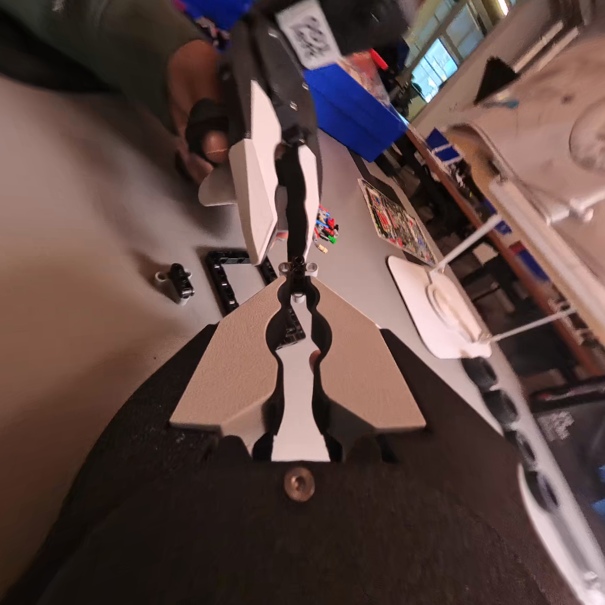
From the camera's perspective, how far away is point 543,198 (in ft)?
0.978

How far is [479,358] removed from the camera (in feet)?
1.221

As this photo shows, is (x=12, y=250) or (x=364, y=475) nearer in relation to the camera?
(x=364, y=475)

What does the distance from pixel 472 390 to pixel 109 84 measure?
51.3cm

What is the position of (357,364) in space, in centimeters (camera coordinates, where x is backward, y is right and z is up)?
(-8.0, 1.7, -1.9)

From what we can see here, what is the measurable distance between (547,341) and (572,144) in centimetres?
158.1

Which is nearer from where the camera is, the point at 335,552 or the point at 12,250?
the point at 335,552

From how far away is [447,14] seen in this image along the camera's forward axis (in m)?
4.260

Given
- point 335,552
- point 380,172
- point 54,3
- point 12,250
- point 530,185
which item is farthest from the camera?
point 380,172

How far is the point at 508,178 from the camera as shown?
1.048 feet

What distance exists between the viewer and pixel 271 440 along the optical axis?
0.163 m

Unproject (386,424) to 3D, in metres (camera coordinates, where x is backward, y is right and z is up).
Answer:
(-0.064, 0.020, -0.030)

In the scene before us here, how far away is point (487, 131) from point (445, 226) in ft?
5.205

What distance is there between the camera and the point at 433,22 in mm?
4424

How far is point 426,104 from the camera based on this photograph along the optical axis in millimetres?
4514

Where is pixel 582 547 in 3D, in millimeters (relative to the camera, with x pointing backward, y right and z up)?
(-321, 341, -298)

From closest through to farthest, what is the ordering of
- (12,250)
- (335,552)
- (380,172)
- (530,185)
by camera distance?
(335,552) → (12,250) → (530,185) → (380,172)

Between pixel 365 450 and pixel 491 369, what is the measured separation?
0.416 metres

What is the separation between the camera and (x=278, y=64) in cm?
16.6

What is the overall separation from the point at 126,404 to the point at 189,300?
0.386 feet

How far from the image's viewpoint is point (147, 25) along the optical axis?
0.179 meters

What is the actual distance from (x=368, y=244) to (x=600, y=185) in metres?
0.248

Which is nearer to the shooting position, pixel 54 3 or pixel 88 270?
pixel 88 270
